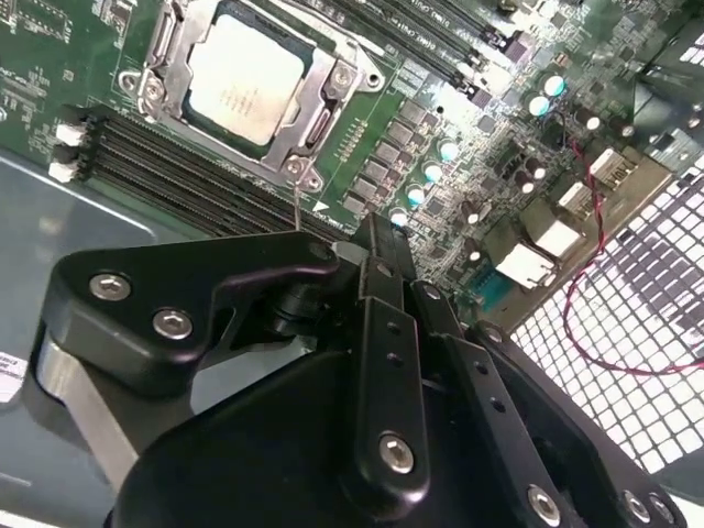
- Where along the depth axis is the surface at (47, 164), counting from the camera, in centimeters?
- Approximately 22.1 cm.
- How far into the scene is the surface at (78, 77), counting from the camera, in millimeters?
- Approximately 197 mm.
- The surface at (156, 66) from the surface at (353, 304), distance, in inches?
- Approximately 6.0 in.
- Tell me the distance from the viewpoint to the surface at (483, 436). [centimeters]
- Approximately 7.5 cm.
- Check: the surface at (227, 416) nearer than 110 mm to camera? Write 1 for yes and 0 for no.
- 1
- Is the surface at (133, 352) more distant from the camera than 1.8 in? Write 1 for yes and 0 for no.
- 1
